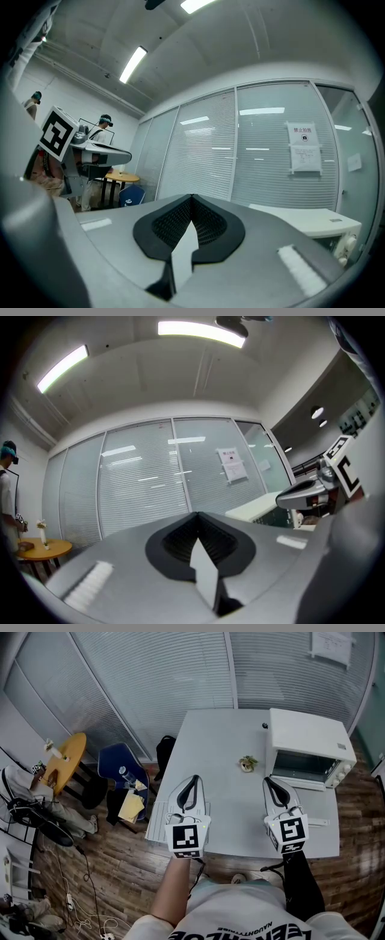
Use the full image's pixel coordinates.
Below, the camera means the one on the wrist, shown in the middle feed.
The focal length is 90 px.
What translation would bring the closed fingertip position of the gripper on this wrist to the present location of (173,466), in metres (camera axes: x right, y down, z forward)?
(-0.244, -0.068, 0.890)

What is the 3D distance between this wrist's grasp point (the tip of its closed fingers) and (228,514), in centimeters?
49.0

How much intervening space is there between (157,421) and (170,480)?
0.921 m

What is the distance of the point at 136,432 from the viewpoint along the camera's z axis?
109.1 cm

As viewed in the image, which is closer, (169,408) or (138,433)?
(138,433)

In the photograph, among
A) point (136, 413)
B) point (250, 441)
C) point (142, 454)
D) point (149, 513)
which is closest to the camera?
point (149, 513)

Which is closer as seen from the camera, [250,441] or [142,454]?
[142,454]

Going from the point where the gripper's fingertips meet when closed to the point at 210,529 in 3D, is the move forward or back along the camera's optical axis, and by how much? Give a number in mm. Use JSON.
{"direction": "back", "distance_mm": 30}

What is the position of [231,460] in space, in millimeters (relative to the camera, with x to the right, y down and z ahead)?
(484, -96, 1137)

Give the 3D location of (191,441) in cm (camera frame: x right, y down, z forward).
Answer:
(-3.9, -34.2, 116.1)

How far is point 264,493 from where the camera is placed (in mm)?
1054

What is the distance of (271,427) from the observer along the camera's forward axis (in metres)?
1.595

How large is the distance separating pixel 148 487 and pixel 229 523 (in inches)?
38.05

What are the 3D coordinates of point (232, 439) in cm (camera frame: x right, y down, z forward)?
(57.5, -44.7, 129.9)

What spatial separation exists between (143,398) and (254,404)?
2666 millimetres

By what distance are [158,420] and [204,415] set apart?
74.9 centimetres

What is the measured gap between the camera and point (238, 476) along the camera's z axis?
1073 mm

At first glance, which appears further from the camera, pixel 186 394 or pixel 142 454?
pixel 186 394

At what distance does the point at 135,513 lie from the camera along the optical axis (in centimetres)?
75.9

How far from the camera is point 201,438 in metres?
1.207

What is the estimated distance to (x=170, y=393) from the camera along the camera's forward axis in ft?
5.008

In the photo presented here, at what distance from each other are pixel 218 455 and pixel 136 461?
3.317 ft

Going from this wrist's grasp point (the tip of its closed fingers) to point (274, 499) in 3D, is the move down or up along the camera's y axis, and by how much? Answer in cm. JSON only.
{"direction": "down", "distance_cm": 12.6}

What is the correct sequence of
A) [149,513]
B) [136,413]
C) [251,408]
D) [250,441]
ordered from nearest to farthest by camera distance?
[149,513], [136,413], [250,441], [251,408]

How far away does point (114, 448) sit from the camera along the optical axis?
3.140 feet

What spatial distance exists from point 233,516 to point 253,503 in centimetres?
19.7

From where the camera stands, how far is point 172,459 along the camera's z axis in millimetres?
1029
